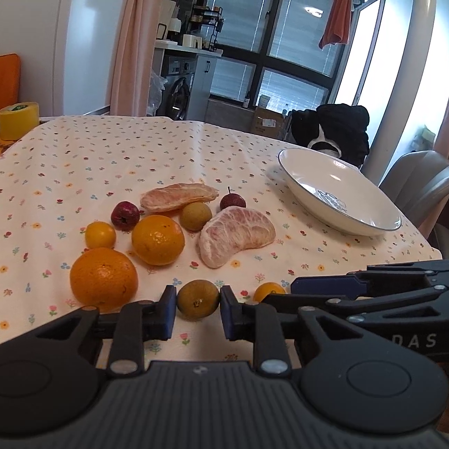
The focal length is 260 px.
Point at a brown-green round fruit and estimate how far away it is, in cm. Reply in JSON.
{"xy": [199, 296], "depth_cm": 13.8}
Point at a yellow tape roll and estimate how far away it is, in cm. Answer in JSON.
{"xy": [18, 119], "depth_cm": 32.2}
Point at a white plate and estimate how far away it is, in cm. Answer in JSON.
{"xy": [333, 190], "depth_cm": 36.8}
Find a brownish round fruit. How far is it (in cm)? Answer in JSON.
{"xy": [103, 275], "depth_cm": 14.1}
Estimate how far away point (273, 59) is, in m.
2.171
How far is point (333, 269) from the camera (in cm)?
23.2
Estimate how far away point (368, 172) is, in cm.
115.7
